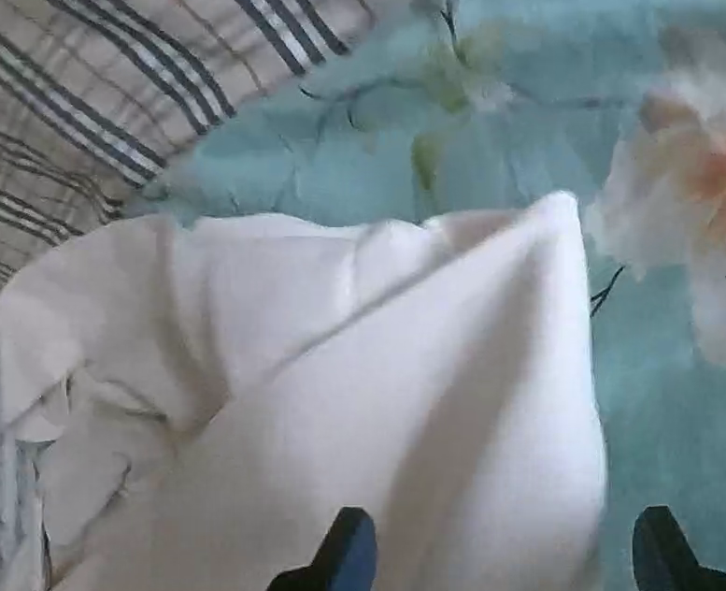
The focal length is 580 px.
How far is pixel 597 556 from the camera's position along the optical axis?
0.114 m

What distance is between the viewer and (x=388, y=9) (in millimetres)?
273

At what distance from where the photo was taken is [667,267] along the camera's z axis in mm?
135

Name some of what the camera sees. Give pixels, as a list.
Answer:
- white garment (369,365)

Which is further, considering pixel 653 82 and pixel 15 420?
pixel 15 420

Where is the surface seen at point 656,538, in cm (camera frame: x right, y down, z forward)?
(5.1, 4.3, 8.7)

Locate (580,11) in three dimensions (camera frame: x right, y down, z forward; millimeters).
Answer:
(71, -106, 182)

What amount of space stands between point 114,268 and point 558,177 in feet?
1.052

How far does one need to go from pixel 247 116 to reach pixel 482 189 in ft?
0.588

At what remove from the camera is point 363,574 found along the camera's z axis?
0.345 feet

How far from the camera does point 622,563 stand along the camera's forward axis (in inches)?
4.47

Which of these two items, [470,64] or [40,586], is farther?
[40,586]

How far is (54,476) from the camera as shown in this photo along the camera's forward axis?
0.356m

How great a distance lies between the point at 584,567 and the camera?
11.2cm

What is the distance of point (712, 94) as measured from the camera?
0.138 metres

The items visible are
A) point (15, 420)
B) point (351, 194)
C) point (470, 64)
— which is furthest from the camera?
point (15, 420)

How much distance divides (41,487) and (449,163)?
1.192ft

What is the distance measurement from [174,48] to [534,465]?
0.312 metres
